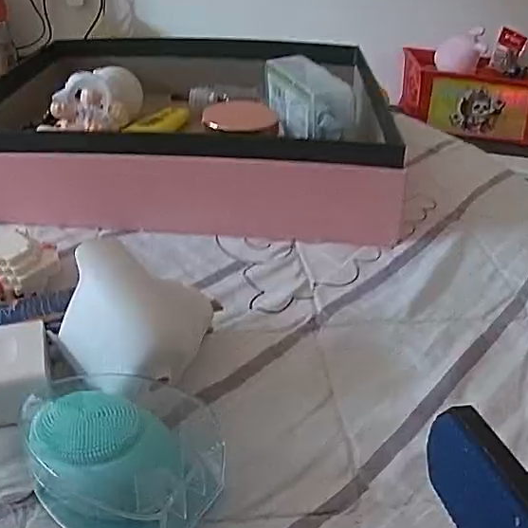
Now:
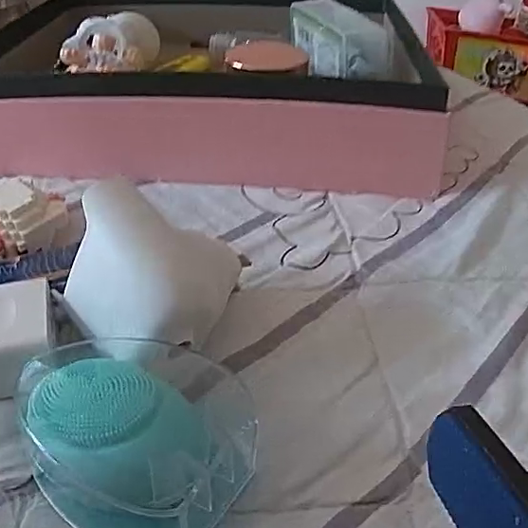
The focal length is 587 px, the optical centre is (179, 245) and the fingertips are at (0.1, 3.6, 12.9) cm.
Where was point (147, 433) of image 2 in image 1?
[132, 453]
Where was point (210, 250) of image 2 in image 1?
[186, 298]
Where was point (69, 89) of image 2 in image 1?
[59, 145]
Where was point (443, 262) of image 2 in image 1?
[396, 305]
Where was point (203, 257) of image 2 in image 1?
[179, 304]
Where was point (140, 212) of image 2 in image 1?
[125, 264]
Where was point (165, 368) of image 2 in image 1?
[147, 399]
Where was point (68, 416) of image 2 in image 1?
[65, 439]
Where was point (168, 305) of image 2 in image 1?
[149, 346]
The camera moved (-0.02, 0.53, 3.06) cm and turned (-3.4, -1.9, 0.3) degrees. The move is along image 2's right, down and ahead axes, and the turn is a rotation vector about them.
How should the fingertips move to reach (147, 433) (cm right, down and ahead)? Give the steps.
Match in image 1: (132, 453)
Lens distortion: too large to triangulate
Depth ≈ 14.3 cm
Right of the camera = (x − centre x) × depth ÷ focal length = (147 − 179) × 14.3 ÷ 587 = -0.8 cm
Down from the camera = (y − centre y) × depth ÷ focal length = (433 − 245) × 14.3 ÷ 587 = 4.6 cm
From the fingertips = (right, down, depth) − fingertips = (-0.8, 4.6, 14.3) − (0.1, 3.6, 12.9) = (-0.9, 1.0, 1.4) cm
If I closed now, would that point be between the fingertips? maybe
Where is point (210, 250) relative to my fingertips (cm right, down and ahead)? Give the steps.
Match in image 1: (186, 298)
Lens distortion: small
Corrected for the turn = (186, 298) rotated by (3.4, 1.9, -0.3) degrees = (206, 263)
Disparity in y = 263 − 250 = 13 px
Pixels from centre = 263 − 245 = 18 px
Depth = (focal length × move down − pixels from centre × move ahead) ÷ disparity = (587 × 0.53 − 18 × 3.06) ÷ 13 = (311.11 − 55.08) ÷ 13 = 256.03 ÷ 13 = 19.7 cm
Right of the camera = (x − centre x) × depth ÷ focal length = (210 − 179) × 19.7 ÷ 587 = 1.0 cm
Down from the camera = (y − centre y) × depth ÷ focal length = (250 − 245) × 19.7 ÷ 587 = 0.2 cm
From the fingertips = (right, down, depth) − fingertips = (1.0, 0.2, 19.7) − (0.1, 3.6, 12.9) = (0.9, -3.4, 6.8) cm
If I closed now, would that point be between the fingertips? no
